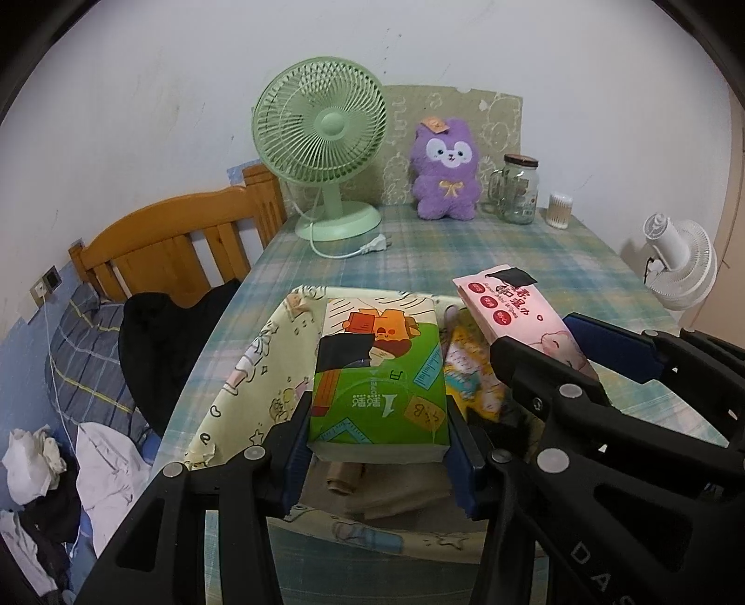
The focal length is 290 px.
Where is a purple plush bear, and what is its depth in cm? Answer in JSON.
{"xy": [446, 158], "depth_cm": 46.2}
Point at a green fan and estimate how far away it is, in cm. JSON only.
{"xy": [319, 120], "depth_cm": 31.6}
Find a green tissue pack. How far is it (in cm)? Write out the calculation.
Position in the image: (378, 383)
Opposite edges: (314, 378), (443, 378)
Size in pixels = 443 − 314 = 129 px
True size ≈ 5.0 cm
Depth = focal length × true size / size in pixels = 290 × 5.0 / 129 = 11.2 cm
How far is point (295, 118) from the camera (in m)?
0.311
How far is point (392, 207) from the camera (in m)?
0.593
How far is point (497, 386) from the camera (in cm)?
14.9
